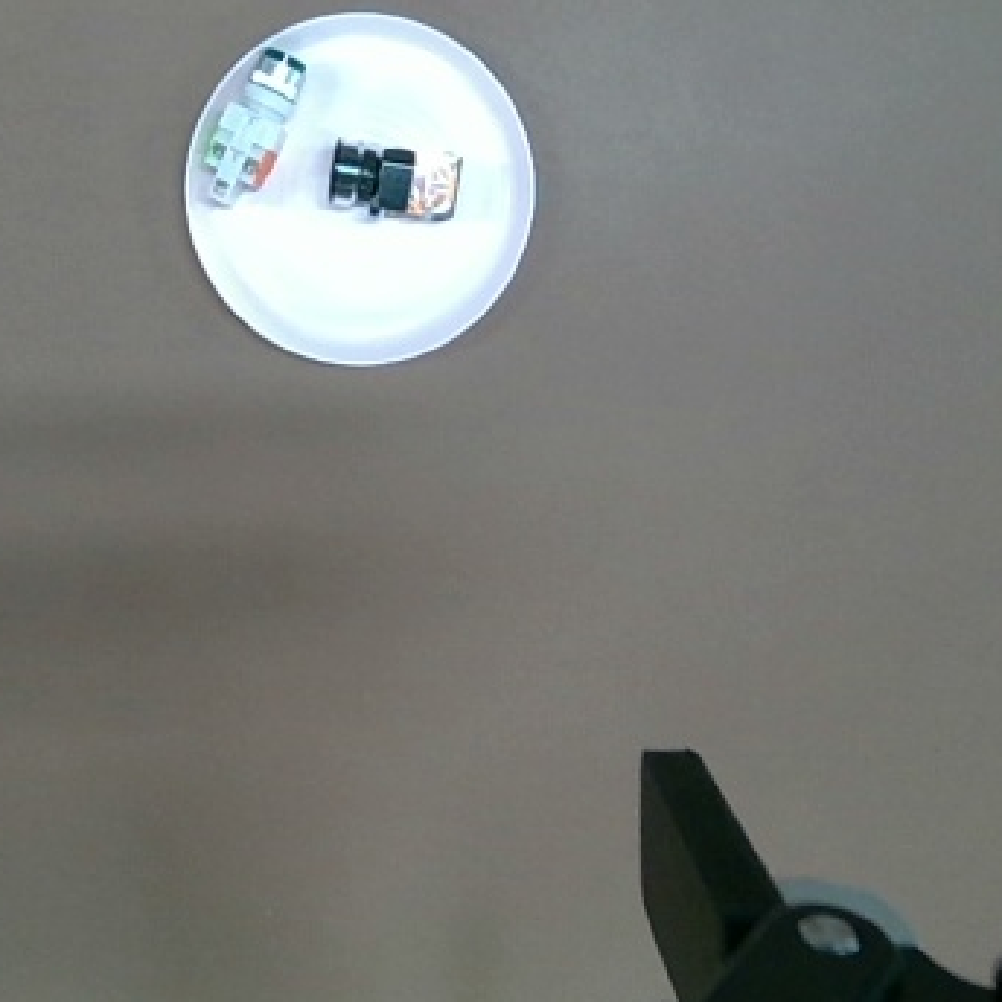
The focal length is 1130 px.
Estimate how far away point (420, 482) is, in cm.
62.7
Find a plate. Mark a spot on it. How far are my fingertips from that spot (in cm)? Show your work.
Where the fingertips would meet: at (308, 776), depth: about 16.4 cm
Plate: at (339, 286), depth: about 61.3 cm
Forward = object depth - fingertip depth = 61.3 - 16.4 = 44.9 cm
Right of the fingertips: about -1.3 cm
Down from the fingertips: about -10.2 cm
Total distance = sqrt(forward^2 + right^2 + down^2) = sqrt(44.9^2 + (-1.3)^2 + (-10.2)^2) = 46.1 cm
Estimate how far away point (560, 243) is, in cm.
61.1
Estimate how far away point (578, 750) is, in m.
0.643
